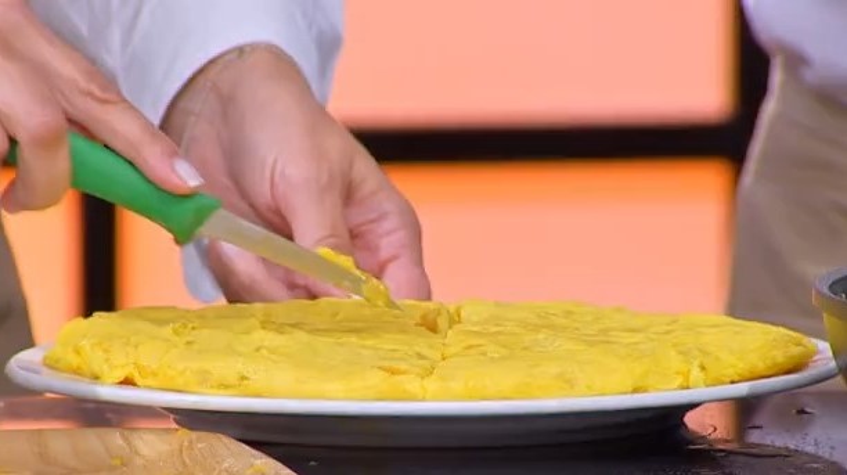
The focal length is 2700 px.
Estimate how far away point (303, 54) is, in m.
1.323
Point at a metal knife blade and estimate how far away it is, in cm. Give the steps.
Position in the image: (283, 252)
Edge pixels: (206, 219), (397, 306)
Size in the image = √((397 - 206)² + (306 - 219)²) = 210 px
Actual size ≈ 8.3 cm
Distance from the camera = focal length × actual size / size in the image = 2700 × 8.3 / 210 = 106.7 cm
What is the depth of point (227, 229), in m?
1.067
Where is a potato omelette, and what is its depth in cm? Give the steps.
Position in the image: (421, 348)
Edge pixels: (50, 353), (814, 353)
Size in the image = 814 - 50 = 764 px
Actual size ≈ 28.3 cm
Distance from the camera = focal length × actual size / size in the image = 2700 × 28.3 / 764 = 100.0 cm
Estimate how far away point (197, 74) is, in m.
1.305
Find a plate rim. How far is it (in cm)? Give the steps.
Position in the image: (331, 407)
Edge pixels: (6, 373), (836, 373)
Size in the image = 836 - 6 = 830 px
Actual size ≈ 28.7 cm
Distance from the camera = focal length × actual size / size in the image = 2700 × 28.7 / 830 = 93.4 cm
